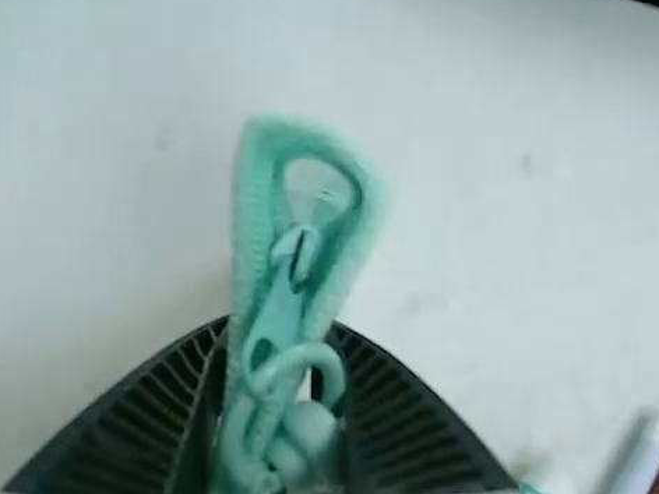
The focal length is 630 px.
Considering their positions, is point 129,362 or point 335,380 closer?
point 335,380

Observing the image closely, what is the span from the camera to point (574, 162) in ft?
1.16

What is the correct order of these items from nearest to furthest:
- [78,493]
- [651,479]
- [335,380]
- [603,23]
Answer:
[78,493]
[335,380]
[651,479]
[603,23]

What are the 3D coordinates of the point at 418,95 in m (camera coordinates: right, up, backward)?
(0.053, 0.091, -0.380)

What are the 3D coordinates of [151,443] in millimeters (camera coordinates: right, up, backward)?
(-27, -29, -95)

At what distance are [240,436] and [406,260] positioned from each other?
0.795 ft

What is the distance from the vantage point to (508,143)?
0.36m

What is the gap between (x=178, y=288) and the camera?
356mm

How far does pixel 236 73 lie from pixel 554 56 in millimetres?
194

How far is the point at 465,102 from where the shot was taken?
1.230 ft

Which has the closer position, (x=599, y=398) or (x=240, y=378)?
(x=240, y=378)

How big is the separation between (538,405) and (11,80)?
38.4 cm

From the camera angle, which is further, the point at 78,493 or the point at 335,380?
the point at 335,380

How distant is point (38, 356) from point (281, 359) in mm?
284

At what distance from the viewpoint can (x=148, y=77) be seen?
1.332 feet

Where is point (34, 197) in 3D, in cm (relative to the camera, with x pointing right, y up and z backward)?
(-18.5, 3.1, -38.6)

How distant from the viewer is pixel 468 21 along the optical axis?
1.288ft

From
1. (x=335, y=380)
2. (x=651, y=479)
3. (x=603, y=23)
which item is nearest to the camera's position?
(x=335, y=380)

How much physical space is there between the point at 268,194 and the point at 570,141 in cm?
27.7

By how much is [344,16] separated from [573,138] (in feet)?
0.53

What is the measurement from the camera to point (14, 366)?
0.35m

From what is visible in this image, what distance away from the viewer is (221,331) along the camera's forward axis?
130mm

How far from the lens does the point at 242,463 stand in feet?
0.37
